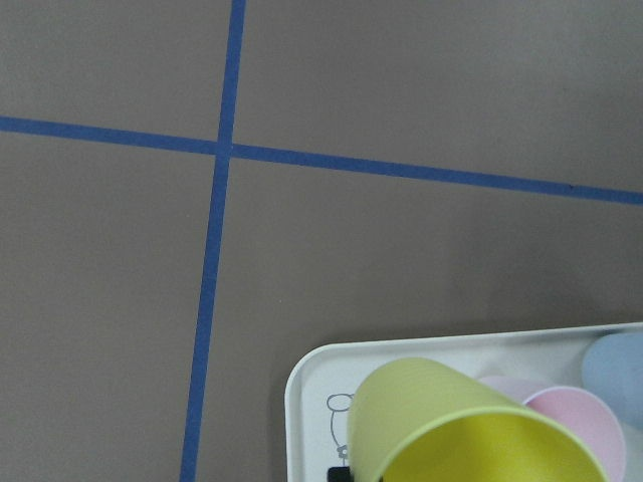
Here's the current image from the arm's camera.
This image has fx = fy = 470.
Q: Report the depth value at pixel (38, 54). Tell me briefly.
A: The camera sees pixel (38, 54) at a depth of 32.1 centimeters.
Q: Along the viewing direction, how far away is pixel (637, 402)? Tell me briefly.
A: Pixel (637, 402) sits 28.7 centimeters from the camera.
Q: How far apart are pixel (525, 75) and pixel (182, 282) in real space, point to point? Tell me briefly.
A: Pixel (525, 75) and pixel (182, 282) are 30.5 centimeters apart.
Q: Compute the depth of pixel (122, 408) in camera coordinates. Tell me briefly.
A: By my estimate, pixel (122, 408) is 30.9 centimeters from the camera.
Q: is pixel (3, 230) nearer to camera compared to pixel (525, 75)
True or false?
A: True
